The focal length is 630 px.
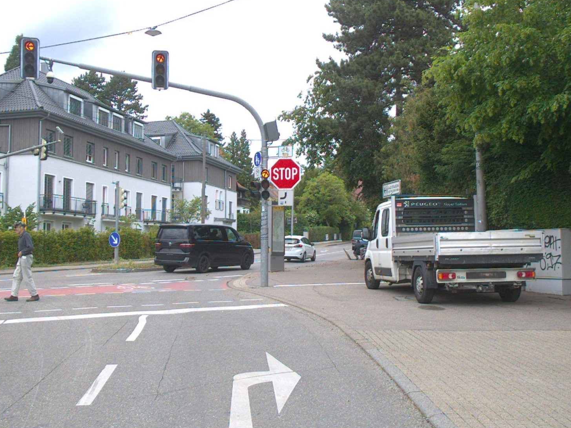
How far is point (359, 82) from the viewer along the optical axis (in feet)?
84.3

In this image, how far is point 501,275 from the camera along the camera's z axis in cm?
1200

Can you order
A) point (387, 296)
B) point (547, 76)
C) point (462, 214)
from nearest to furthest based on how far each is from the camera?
point (547, 76) → point (387, 296) → point (462, 214)

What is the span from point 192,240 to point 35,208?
74.0ft

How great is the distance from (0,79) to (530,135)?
148ft

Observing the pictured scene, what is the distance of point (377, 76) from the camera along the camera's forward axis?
28.5m

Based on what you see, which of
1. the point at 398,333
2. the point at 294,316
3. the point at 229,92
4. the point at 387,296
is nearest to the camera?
the point at 398,333

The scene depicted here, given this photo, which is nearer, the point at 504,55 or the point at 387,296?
the point at 504,55

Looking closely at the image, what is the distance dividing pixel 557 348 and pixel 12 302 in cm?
1063

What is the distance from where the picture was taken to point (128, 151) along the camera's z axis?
54031 mm

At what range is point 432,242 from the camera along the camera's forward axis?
12023 millimetres

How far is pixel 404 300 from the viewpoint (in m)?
13.0

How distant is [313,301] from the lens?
13277 mm

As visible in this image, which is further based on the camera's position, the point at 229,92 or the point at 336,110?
the point at 336,110

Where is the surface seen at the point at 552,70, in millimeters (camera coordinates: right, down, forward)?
(5131, -2630, 12281)

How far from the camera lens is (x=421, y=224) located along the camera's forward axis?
14.6 metres

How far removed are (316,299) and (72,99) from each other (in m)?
39.7

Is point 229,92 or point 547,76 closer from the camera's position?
point 547,76

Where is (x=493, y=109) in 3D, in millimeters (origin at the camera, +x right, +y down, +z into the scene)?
(4261, -2042, 13064)

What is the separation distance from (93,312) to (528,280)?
8.29 metres

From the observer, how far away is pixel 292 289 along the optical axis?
16.0 metres

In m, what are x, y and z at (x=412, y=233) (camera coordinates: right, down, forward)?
(2.93, 0.44, 14.71)

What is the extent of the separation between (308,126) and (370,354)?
22840mm
